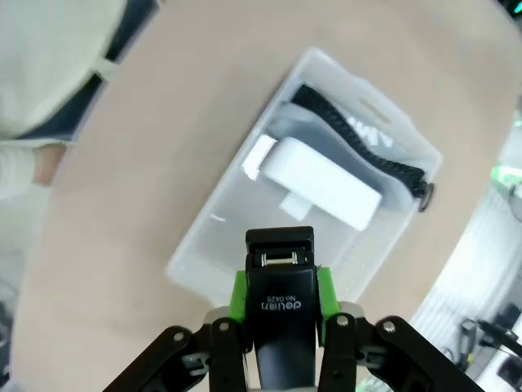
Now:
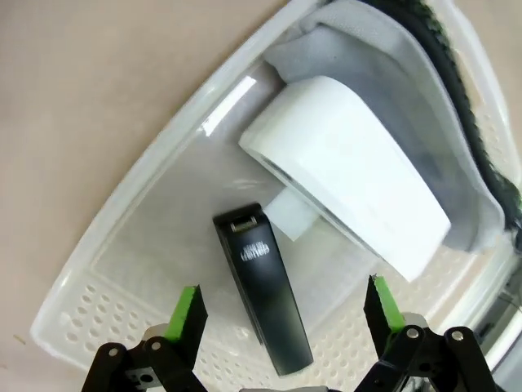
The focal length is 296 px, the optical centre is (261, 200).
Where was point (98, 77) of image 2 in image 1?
[185, 148]
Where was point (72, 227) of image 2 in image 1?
[178, 226]
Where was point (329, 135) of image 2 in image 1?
[293, 164]
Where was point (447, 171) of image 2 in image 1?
[362, 169]
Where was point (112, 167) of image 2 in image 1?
[199, 192]
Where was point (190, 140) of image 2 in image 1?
[237, 174]
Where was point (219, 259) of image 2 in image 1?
hidden
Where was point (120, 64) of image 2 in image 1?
[195, 141]
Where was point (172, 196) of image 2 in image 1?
[231, 203]
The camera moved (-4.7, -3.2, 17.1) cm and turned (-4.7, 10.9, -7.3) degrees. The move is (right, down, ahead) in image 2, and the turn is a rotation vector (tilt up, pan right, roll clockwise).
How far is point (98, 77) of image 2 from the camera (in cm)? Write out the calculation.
Match in image 1: (185, 148)
Lens distortion: too large to triangulate
Estimated depth ≈ 14.9 cm
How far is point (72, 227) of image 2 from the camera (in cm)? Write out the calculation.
Match in image 1: (178, 226)
Lens distortion: too large to triangulate
Estimated depth ≈ 16.8 cm
